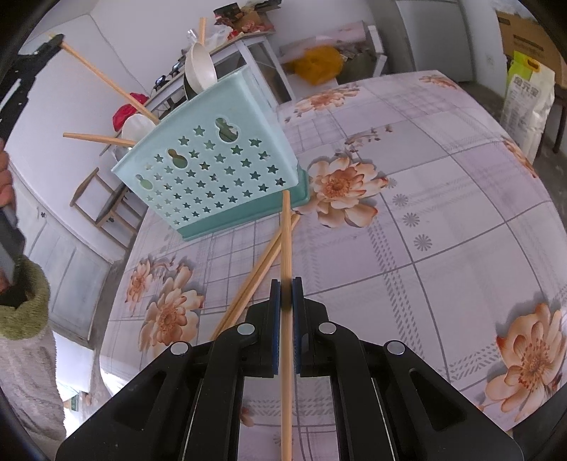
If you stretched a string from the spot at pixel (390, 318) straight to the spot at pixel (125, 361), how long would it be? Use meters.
around 0.319 meters

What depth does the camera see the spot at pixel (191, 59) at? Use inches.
around 4.8 inches

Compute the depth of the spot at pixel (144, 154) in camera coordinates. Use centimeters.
around 17.0 centimeters

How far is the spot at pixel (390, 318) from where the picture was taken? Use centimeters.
around 12.7 centimeters

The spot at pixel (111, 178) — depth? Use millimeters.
around 1428 millimeters

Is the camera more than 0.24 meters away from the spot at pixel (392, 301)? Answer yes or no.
no

